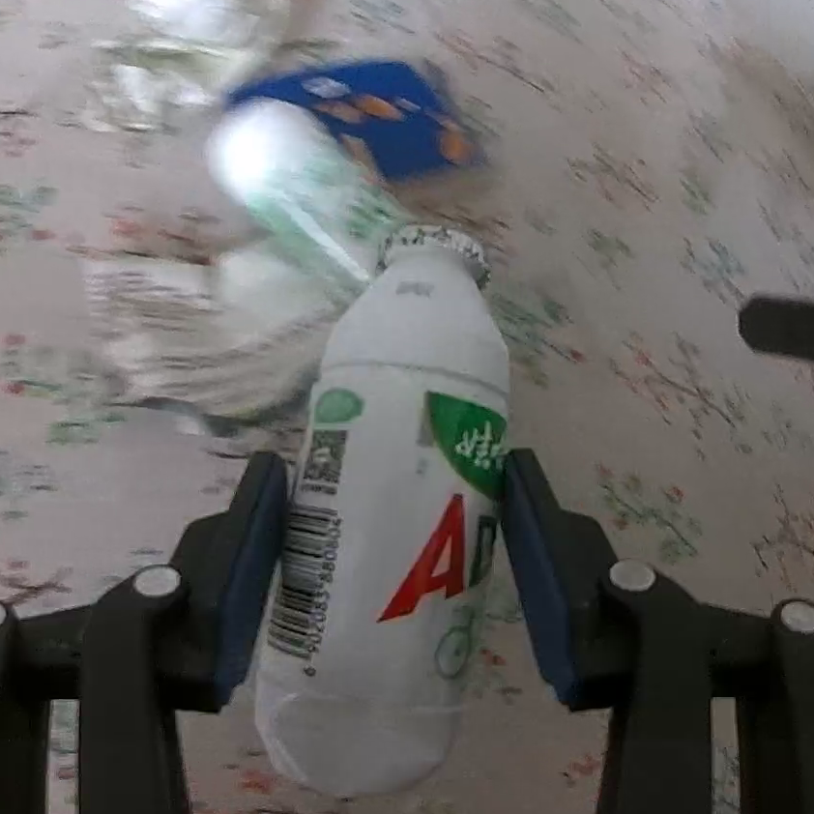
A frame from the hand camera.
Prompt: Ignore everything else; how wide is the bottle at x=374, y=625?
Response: About 3.8 centimetres

